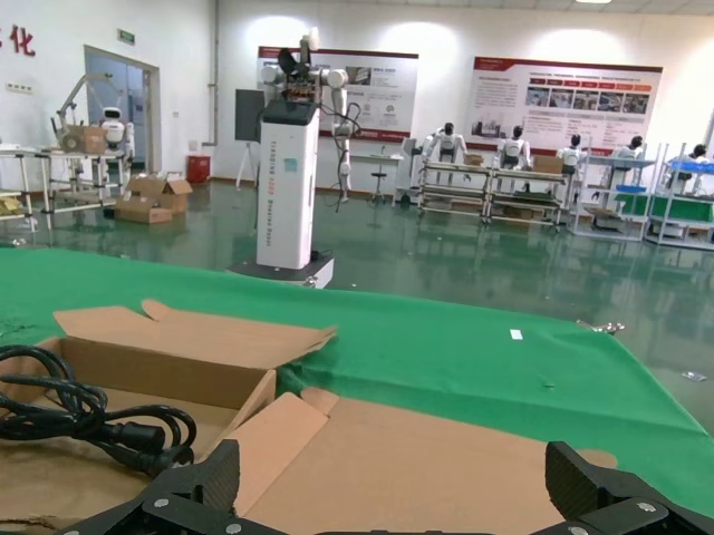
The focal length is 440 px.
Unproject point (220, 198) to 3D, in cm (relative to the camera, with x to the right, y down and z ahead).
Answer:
(-194.4, -99.7, 610.6)

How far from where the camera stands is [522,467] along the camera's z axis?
1.294ft

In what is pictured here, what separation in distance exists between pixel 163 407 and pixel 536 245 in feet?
16.359

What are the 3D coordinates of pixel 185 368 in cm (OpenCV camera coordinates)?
(-18.4, 10.4, 46.1)

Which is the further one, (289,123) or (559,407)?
(289,123)

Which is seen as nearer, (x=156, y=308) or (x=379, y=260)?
(x=156, y=308)

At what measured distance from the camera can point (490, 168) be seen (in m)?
5.612

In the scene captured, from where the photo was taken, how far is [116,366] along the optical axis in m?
0.472

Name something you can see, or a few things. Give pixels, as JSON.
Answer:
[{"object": "cord", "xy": [90, 424]}]

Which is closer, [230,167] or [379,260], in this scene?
[379,260]

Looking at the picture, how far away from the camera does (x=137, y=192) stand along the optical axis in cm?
480.5

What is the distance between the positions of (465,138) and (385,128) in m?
1.166

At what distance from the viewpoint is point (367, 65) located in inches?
243.10

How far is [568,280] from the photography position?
3796mm

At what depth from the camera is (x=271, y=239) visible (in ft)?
8.544

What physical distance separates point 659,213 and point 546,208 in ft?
4.129

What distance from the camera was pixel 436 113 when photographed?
627.7 cm

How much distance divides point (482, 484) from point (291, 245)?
2314 millimetres
